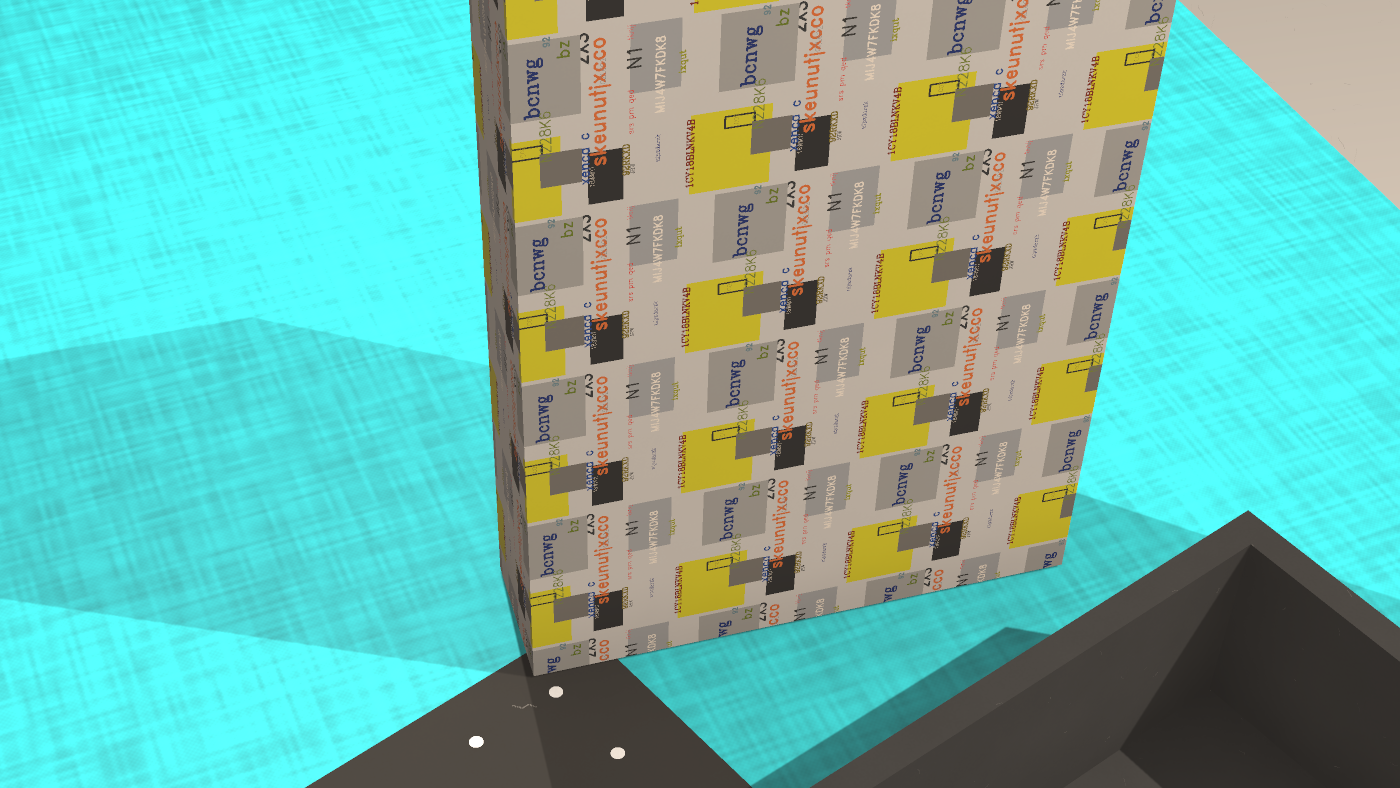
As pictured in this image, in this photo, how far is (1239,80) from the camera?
40.11 inches

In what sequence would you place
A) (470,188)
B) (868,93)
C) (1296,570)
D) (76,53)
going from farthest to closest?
(76,53)
(470,188)
(1296,570)
(868,93)

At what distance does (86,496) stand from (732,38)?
1.127 feet

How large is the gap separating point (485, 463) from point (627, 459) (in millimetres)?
146

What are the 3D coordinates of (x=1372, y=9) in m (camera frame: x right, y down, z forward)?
(0.665, -0.380, 2.184)

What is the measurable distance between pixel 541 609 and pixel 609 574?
25 mm

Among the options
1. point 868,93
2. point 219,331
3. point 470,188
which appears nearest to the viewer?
point 868,93

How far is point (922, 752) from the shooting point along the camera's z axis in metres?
0.638

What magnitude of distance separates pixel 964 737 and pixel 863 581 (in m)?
0.126

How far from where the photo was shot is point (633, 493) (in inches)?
27.68

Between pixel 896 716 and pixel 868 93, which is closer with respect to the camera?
pixel 868 93

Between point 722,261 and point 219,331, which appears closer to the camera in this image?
point 722,261

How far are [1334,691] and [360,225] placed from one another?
17.47 inches

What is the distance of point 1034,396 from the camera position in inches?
28.65

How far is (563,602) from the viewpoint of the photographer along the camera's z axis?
28.69 inches

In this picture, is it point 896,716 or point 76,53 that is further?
point 76,53

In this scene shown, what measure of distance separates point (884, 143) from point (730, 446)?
0.391 feet

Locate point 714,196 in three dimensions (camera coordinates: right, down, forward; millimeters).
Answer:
(4, -56, 630)

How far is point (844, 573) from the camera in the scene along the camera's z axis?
761 millimetres

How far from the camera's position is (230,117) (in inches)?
38.54

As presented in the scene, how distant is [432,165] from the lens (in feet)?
3.140

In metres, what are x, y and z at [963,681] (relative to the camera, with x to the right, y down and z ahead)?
(0.090, 0.098, 0.755)

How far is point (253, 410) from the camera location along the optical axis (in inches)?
33.19
